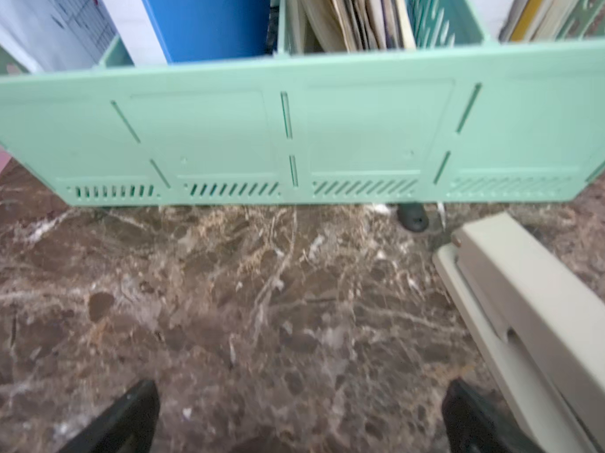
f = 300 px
- left/right distance from the fingertips to the mint file organizer at 341,137
No need to be exact.
- 2 cm to the right
- left/right distance from the fingertips to the white stapler at 562,320
No need to be exact.
- 9 cm to the right
- How far from the camera would you say the white stapler at 562,320 is? No need to be exact.
- 10 cm
- From this vantage point, how far off is the mint file organizer at 341,137? No need to be exact.
- 14 cm
- Up or down, and how much, to bring the fingers in line with the mint file organizer at 341,137 in the wrist camera picture? No need to be exact.
- 6 cm up
